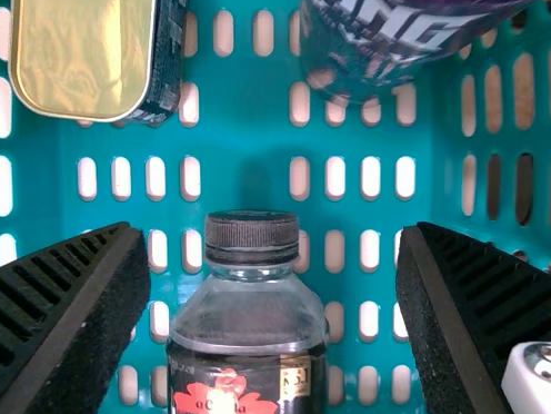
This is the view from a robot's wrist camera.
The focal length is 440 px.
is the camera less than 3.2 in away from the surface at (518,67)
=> nope
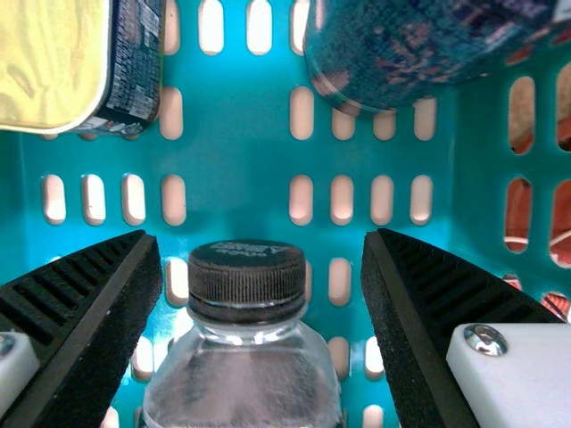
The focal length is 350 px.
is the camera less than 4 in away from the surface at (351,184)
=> nope
